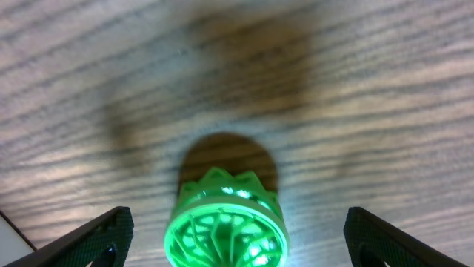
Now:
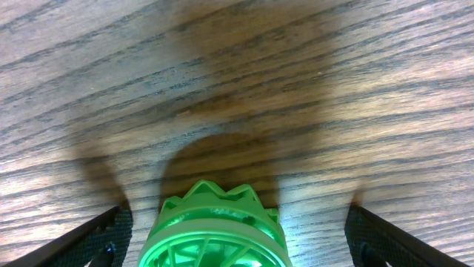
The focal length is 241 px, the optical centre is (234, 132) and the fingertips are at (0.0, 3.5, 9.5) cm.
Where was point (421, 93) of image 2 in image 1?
[390, 97]
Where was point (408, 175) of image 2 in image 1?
[384, 164]
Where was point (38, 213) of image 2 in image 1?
[77, 197]
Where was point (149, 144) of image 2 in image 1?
[171, 138]
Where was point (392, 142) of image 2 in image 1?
[370, 135]
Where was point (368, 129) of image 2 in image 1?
[350, 126]
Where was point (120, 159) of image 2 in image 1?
[147, 150]
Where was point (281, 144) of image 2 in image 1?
[279, 139]
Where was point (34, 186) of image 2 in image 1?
[75, 173]
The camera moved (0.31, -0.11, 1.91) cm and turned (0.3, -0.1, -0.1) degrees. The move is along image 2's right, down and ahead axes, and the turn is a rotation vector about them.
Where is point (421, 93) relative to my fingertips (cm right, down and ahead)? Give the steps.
Match in image 1: (390, 97)
Lens distortion: small
With the camera's turn undone = (390, 97) rotated by (-0.3, 0.1, 0.1) degrees = (391, 99)
Parallax in x = 391 − 421 = -30 px
Pixels from centre = 391 − 234 = 157 px
Depth = (focal length × move right − pixels from centre × move ahead) / parallax = (241 × 0.31 − 157 × 1.91) / (-30) = (74.71 − 299.87) / (-30) = -225.16 / (-30) = 7.5 cm
Right of the camera = (x − centre x) × depth / focal length = (421 − 234) × 7.5 / 241 = 5.8 cm
Down from the camera = (y − centre y) × depth / focal length = (93 − 132) × 7.5 / 241 = -1.2 cm
From the fingertips = (right, down, depth) − fingertips = (5.8, -1.2, 7.5) − (0.0, 3.5, 9.5) = (5.8, -4.7, -2.0) cm
Would closing now pinch that exact spot? no
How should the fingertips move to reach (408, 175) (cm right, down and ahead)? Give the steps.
Match in image 1: (384, 164)
Lens distortion: small
With the camera's turn undone = (384, 164) rotated by (-0.3, 0.1, 0.1) degrees = (385, 166)
Parallax in x = 385 − 408 = -23 px
Pixels from centre = 385 − 234 = 151 px
Depth = (focal length × move right − pixels from centre × move ahead) / parallax = (241 × 0.31 − 151 × 1.91) / (-23) = (74.71 − 288.41) / (-23) = -213.7 / (-23) = 9.3 cm
Right of the camera = (x − centre x) × depth / focal length = (408 − 234) × 9.3 / 241 = 6.7 cm
Down from the camera = (y − centre y) × depth / focal length = (175 − 132) × 9.3 / 241 = 1.7 cm
From the fingertips = (right, down, depth) − fingertips = (6.7, 1.7, 9.3) − (0.0, 3.5, 9.5) = (6.7, -1.8, -0.2) cm
Would closing now pinch that exact spot? no
